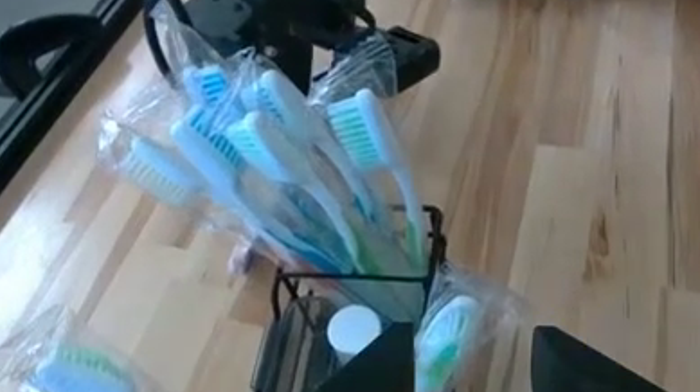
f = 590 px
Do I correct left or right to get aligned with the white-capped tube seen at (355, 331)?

left

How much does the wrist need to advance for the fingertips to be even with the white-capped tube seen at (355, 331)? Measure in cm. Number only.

12.2

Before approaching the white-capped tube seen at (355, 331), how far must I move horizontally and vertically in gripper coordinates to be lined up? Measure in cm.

3.7 left / 5.6 down

